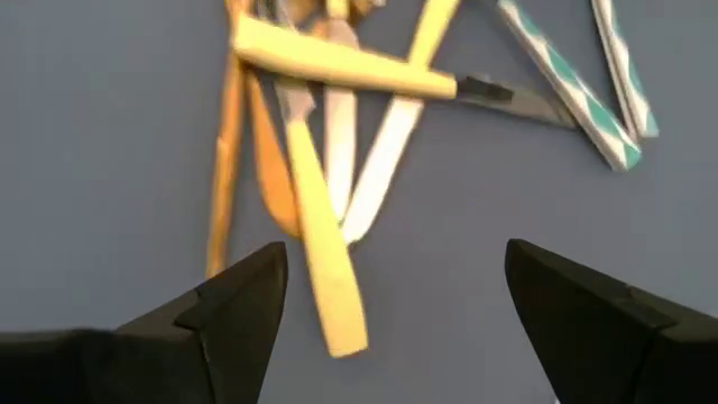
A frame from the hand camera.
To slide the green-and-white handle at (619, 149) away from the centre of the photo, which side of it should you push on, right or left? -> left
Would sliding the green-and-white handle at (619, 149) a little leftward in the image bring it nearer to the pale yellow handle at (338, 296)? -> yes
